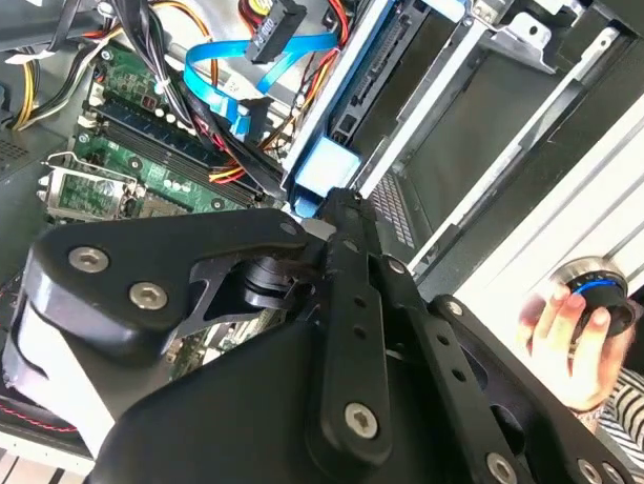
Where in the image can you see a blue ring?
(594, 287)

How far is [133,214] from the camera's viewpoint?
0.368m

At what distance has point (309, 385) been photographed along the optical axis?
2.80 inches

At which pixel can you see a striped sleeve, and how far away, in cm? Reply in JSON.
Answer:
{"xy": [625, 411], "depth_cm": 64.1}

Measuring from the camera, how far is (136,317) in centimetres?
6.6

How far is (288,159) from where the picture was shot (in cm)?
20.5

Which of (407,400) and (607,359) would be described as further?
(607,359)

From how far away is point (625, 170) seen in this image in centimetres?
35.9

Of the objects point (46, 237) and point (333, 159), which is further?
point (333, 159)

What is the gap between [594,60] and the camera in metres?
0.158

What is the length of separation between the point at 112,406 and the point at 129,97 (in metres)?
0.312

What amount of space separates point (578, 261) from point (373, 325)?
1.309ft

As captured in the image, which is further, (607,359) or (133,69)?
(607,359)

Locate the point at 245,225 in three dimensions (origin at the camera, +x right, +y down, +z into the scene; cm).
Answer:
(-1.9, -0.4, 10.4)

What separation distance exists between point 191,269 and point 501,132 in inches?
7.79

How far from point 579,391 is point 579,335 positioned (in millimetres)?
76

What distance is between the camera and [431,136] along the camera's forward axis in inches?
13.05

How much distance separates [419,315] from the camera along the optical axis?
9.9 centimetres

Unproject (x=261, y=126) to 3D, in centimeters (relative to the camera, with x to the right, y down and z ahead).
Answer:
(-2.3, -4.4, 15.9)
